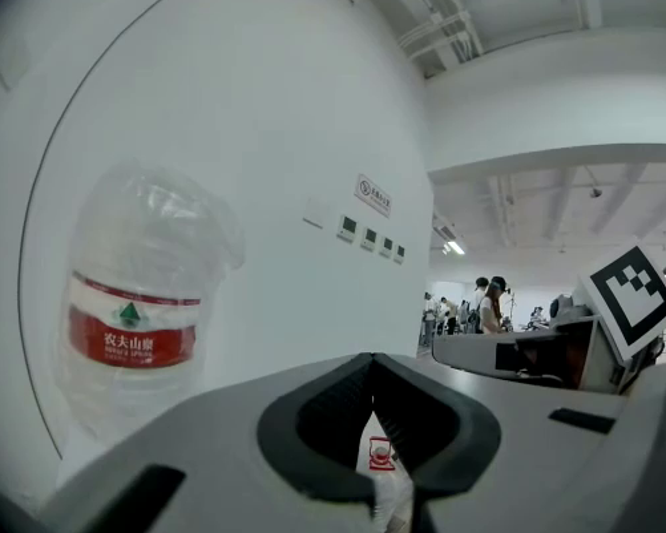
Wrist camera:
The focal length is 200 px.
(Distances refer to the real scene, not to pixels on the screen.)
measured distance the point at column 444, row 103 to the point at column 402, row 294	169.4 centimetres
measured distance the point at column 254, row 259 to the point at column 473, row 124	168.6 centimetres
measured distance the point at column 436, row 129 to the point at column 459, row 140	25.5 centimetres
